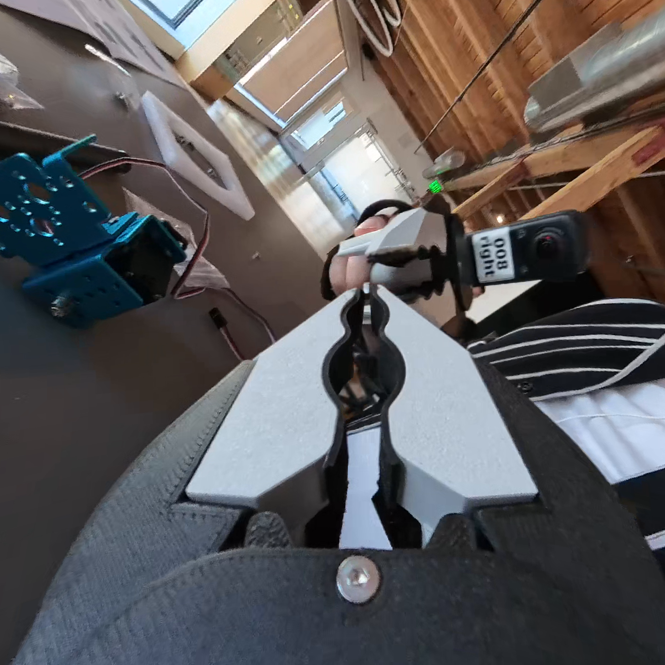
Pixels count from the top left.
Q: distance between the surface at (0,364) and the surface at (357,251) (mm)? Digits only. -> 155
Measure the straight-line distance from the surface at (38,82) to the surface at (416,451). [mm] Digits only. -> 356
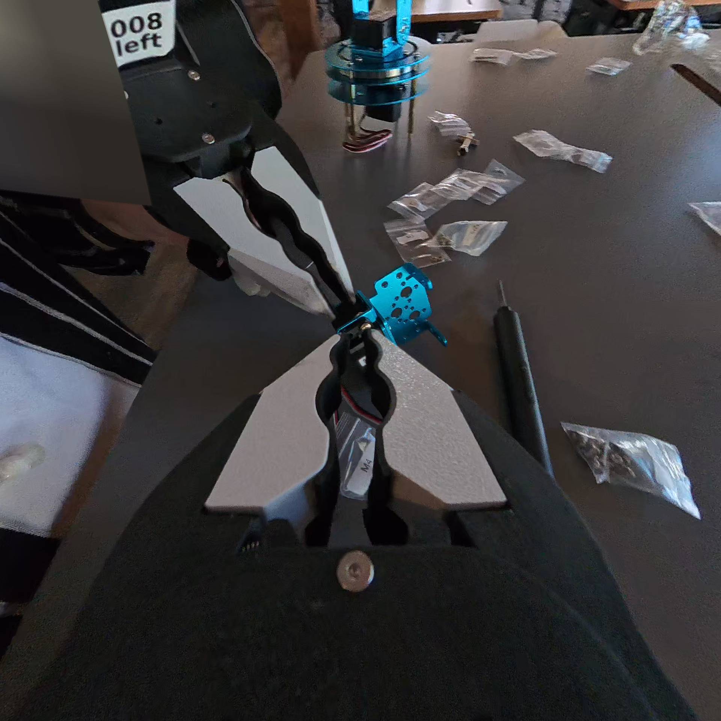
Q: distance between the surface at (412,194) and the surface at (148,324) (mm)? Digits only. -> 1772
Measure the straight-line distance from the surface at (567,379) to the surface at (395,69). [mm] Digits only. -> 346
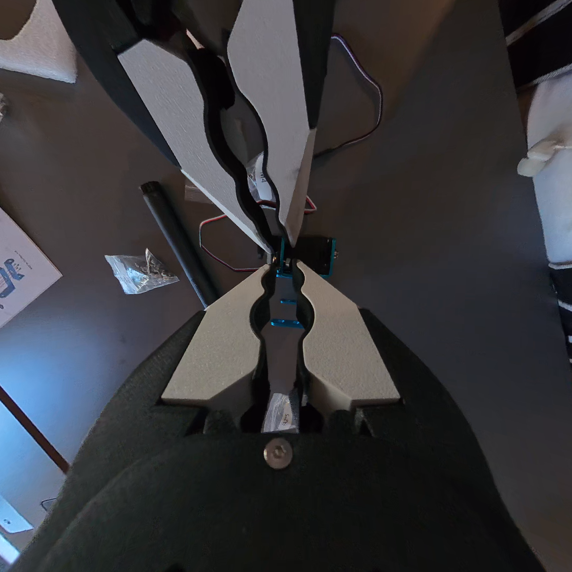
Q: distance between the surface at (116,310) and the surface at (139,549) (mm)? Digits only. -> 253
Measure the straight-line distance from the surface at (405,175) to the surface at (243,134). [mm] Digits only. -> 123
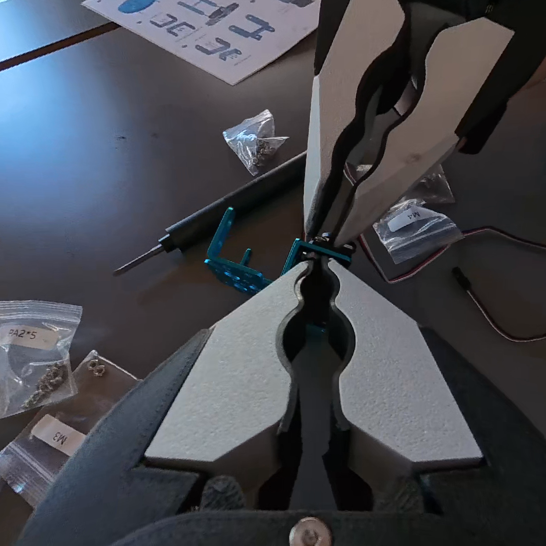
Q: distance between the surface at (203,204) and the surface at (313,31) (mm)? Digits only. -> 250
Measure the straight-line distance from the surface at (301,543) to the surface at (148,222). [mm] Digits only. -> 236
